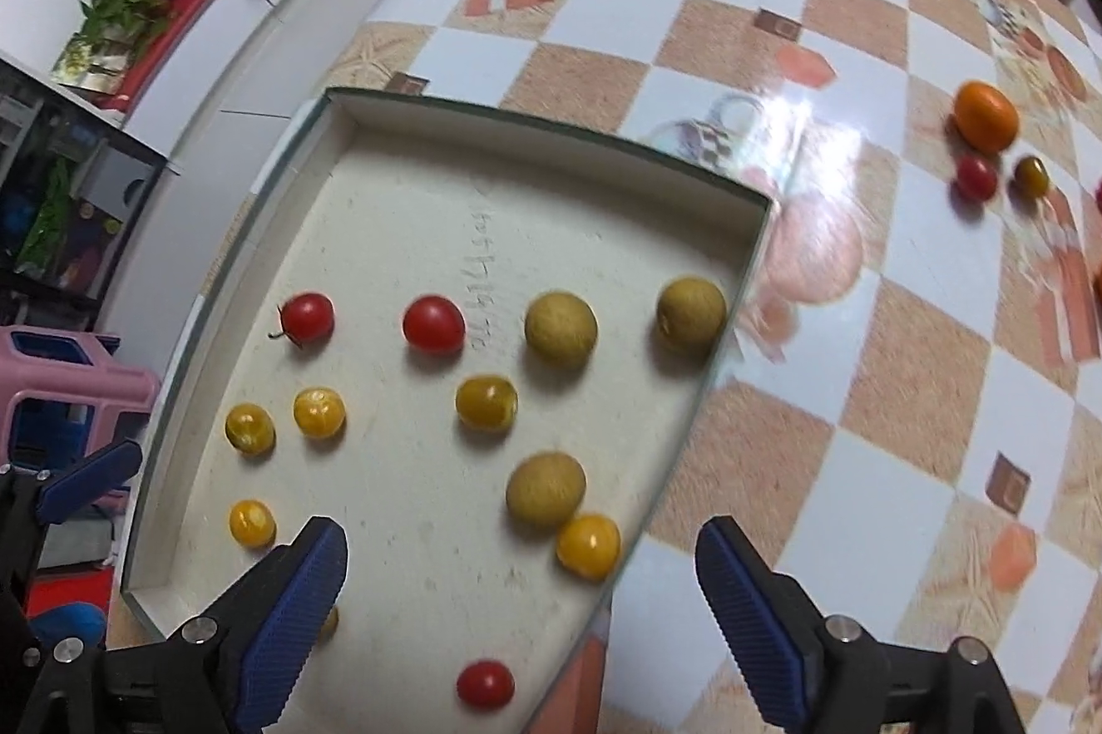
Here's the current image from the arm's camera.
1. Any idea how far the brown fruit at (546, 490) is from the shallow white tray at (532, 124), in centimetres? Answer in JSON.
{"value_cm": 13.6}
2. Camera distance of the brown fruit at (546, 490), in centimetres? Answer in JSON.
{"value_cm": 16.3}
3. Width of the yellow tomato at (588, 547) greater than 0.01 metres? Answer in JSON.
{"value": true}
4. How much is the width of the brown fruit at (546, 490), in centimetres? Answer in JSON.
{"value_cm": 2.5}
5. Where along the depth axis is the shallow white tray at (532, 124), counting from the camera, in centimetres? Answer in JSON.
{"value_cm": 17.9}
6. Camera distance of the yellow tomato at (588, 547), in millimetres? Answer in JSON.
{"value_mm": 164}
